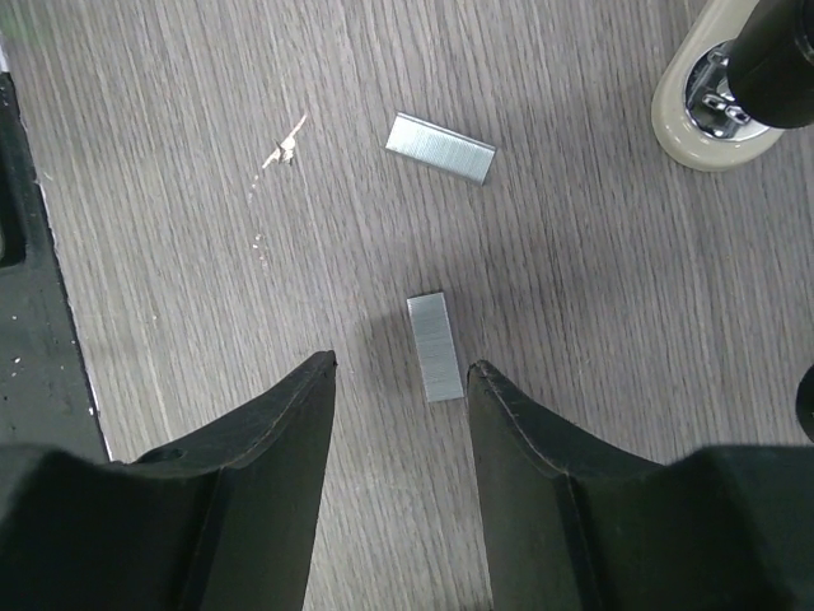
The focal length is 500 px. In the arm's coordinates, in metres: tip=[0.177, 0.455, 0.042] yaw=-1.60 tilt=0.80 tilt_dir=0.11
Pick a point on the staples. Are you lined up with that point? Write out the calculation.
Staples: at (435, 346)
Where the gripper would land if lowered vertically: (411, 351)
Error right in the image ≈ 0.009 m
Error up in the image ≈ 0.002 m
Image right, in the arm's axes = (cos(yaw), sin(yaw)) = (cos(-1.60), sin(-1.60)) = (-0.029, -1.000)
Image up, in the arm's axes = (-sin(yaw), cos(yaw)) = (1.000, -0.029)
Move = error right * image right + error up * image up = 0.009 * (-0.029, -1.000) + 0.002 * (1.000, -0.029) = (0.002, -0.009) m
Goal = tip + move = (0.177, 0.455) + (0.002, -0.009) = (0.179, 0.446) m
Length of the move = sqrt(0.002^2 + (-0.009)^2) = 0.009 m
Lined up (within 0.02 m)? 0.009 < 0.02, so yes
